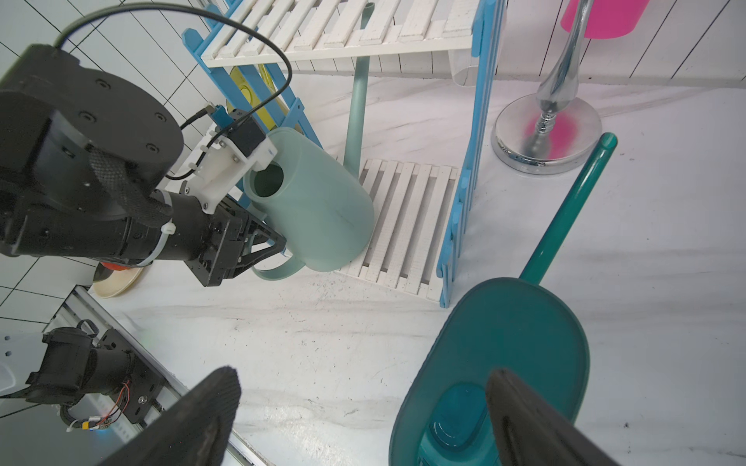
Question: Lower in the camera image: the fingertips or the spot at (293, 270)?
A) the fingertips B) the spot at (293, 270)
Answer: A

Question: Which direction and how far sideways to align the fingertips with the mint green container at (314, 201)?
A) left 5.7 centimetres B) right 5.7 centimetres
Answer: A

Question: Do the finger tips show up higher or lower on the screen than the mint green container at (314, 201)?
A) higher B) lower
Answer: B

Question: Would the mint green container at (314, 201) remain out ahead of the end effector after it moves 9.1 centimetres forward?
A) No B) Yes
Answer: B

